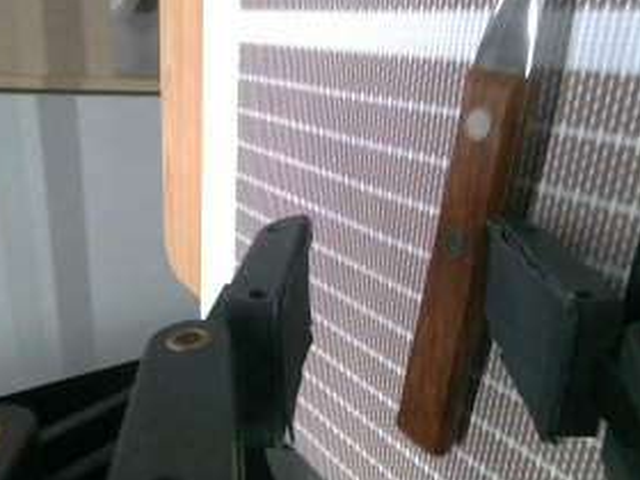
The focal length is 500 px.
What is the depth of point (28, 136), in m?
1.02
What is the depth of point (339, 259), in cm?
16.2
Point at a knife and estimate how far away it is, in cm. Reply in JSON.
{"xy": [490, 138], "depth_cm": 10.5}
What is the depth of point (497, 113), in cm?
10.3
